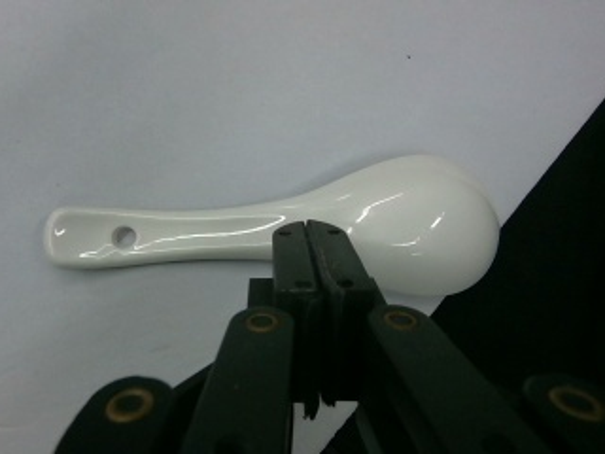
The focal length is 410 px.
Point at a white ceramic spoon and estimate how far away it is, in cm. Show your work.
Location: (409, 207)
Endpoints: (46, 225), (498, 225)
Apparent size = 498 - 46 = 452 px
Real size: about 12.8 cm
Distance from the camera = focal length * real size / apparent size = 410 * 12.8 / 452 = 11.6 cm
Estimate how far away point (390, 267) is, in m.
0.106
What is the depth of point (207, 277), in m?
0.123
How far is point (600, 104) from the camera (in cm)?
14.5
